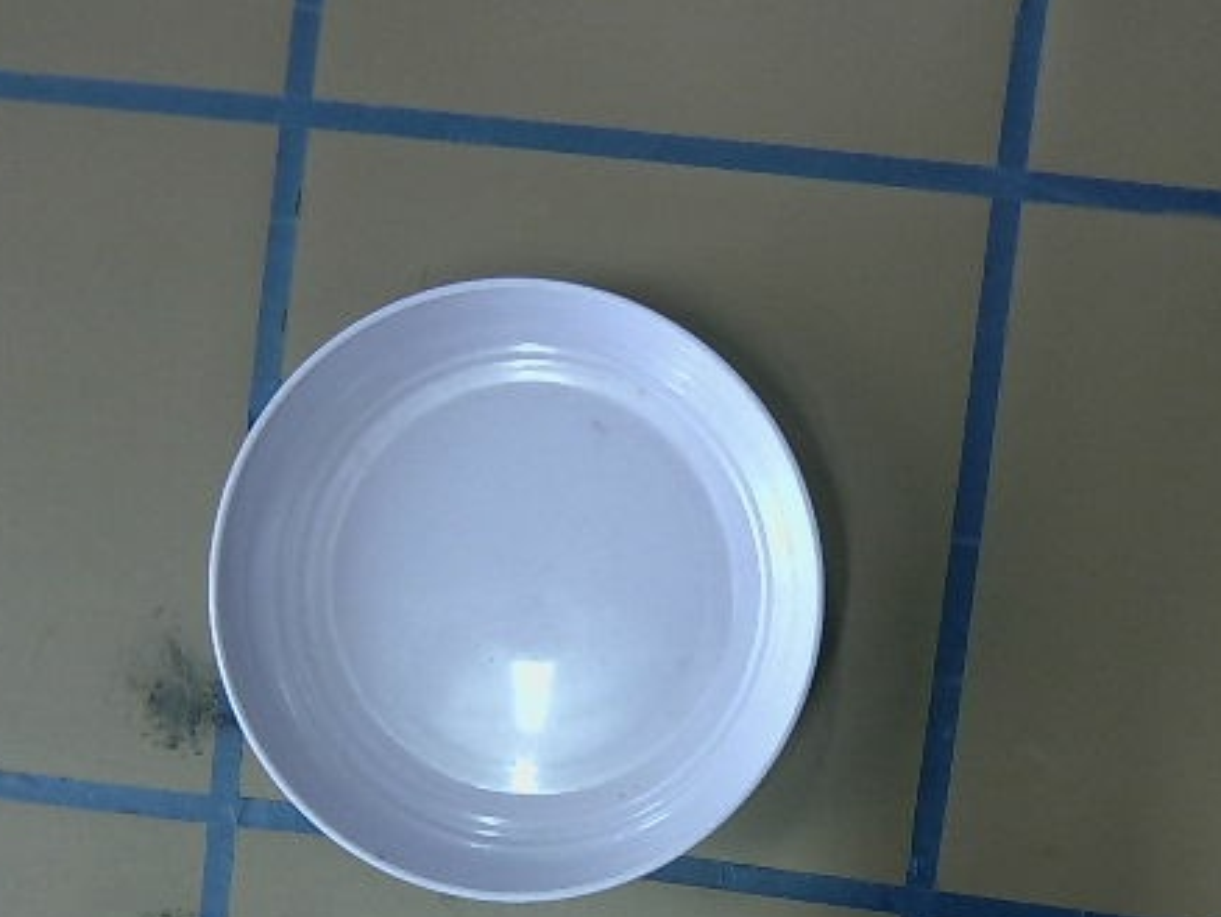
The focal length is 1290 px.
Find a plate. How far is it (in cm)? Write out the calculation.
Location: (514, 558)
Opposite edges: (515, 280), (515, 898)
Size in pixels = 898 - 280 = 618 px
Actual size ≈ 19.9 cm
Distance = focal length · actual size / size in pixels = 1290 · 19.9 / 618 = 41.5 cm
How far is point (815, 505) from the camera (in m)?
0.431
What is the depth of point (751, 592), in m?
0.428
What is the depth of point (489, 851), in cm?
42.7
